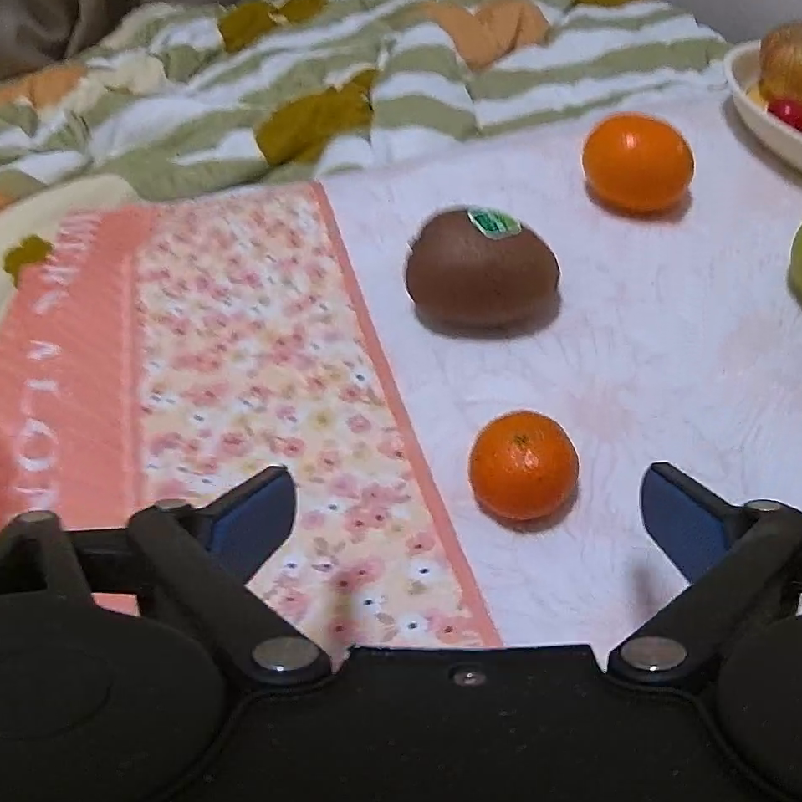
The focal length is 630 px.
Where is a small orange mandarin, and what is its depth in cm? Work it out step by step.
Position in the image: (523, 476)
Edge pixels: (470, 488), (576, 453)
Size in the image = √((576 − 470)² + (488 − 453)²) = 112 px
Actual size ≈ 3.6 cm
Depth = focal length × actual size ÷ size in the image = 630 × 3.6 ÷ 112 = 20.2 cm
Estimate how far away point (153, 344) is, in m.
0.262
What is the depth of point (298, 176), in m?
0.658
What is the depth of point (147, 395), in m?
0.243
